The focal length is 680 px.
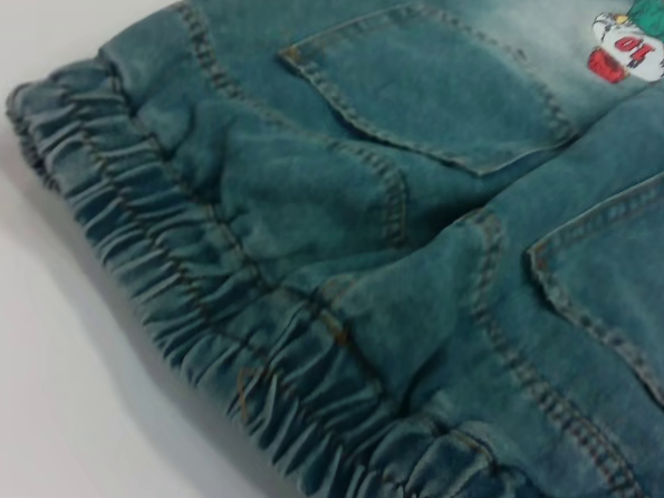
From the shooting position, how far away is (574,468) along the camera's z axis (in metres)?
0.222

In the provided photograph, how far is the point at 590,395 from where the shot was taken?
0.799 feet

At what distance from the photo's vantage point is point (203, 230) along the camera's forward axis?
0.228 m

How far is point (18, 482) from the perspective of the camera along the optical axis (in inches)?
7.01

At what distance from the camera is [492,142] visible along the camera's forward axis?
12.65 inches

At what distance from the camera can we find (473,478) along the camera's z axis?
0.201m

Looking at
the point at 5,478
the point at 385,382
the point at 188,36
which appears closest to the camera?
the point at 5,478

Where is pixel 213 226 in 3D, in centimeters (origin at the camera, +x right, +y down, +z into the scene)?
(-4.0, -0.8, 23.0)

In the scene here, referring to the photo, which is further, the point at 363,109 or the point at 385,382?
the point at 363,109

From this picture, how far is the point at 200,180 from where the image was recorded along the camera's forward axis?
0.787ft

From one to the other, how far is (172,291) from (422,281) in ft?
0.278

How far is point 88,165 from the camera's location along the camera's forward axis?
22.5 cm

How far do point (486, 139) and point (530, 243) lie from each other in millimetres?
70

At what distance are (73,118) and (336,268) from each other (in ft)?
0.335

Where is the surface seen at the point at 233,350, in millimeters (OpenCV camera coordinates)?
(-30, 31, 204)

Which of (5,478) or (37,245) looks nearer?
(5,478)

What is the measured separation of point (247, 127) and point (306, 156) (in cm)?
2.6

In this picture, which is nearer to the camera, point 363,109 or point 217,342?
point 217,342

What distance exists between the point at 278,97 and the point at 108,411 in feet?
0.484

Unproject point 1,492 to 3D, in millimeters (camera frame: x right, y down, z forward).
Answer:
(-86, 64, 176)

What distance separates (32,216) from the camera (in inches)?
8.97

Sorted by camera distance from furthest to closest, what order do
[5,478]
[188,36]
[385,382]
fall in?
[188,36] > [385,382] > [5,478]

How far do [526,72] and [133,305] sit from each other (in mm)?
256
